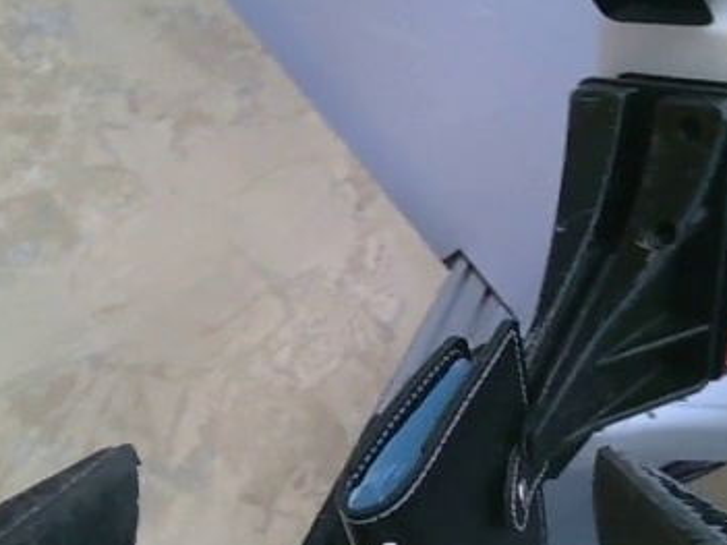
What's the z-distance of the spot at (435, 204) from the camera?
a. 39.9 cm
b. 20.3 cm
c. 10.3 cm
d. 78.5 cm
d
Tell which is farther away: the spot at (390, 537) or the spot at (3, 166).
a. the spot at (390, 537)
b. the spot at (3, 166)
b
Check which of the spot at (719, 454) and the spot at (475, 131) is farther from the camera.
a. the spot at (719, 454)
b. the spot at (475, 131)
b
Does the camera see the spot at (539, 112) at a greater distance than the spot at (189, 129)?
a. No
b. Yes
b
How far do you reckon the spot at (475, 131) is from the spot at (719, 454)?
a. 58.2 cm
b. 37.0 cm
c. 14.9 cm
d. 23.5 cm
b
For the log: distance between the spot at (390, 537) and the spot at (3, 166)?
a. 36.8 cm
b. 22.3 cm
a
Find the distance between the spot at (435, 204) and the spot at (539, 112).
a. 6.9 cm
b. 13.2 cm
b
